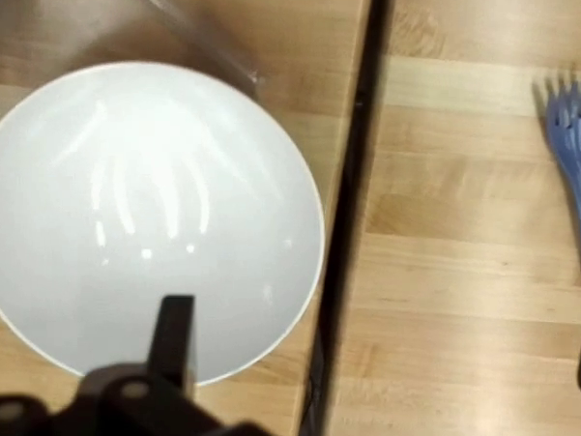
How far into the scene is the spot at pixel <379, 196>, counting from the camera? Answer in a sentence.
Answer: The photo places the spot at pixel <379, 196> at a depth of 42.4 cm.
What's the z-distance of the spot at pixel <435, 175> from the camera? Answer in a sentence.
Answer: From the lens, the spot at pixel <435, 175> is about 42.0 cm away.
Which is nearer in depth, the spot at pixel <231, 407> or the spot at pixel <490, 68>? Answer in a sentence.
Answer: When the spot at pixel <231, 407> and the spot at pixel <490, 68> are compared by distance to the camera, the closer is the spot at pixel <490, 68>.
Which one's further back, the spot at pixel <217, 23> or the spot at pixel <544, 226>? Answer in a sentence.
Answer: Of the spot at pixel <217, 23> and the spot at pixel <544, 226>, the more distant from the viewpoint is the spot at pixel <544, 226>.
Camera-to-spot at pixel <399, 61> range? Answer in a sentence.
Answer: The photo places the spot at pixel <399, 61> at a depth of 39.2 cm.
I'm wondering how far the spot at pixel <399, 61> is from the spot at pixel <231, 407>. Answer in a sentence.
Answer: The actual distance between the spot at pixel <231, 407> and the spot at pixel <399, 61> is close to 25.3 cm.
